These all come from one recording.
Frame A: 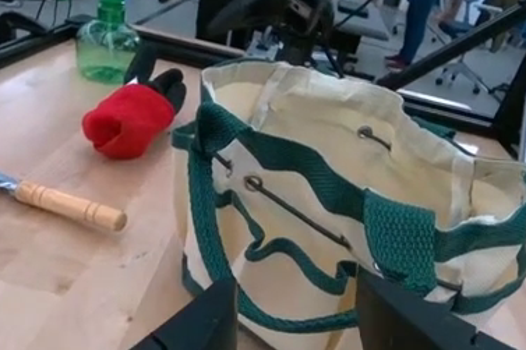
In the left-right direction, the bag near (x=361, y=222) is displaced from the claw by 2.5 centimetres right.
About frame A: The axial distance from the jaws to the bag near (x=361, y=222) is 4.0 centimetres.
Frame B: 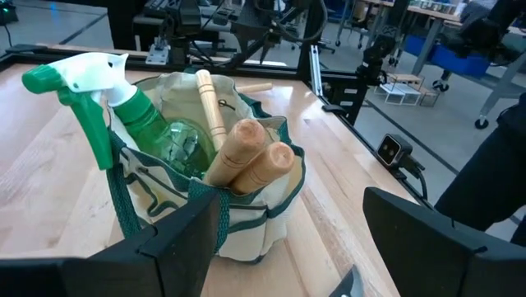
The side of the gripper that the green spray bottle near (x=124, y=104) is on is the left.
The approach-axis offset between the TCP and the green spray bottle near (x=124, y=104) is 11.0 centimetres.
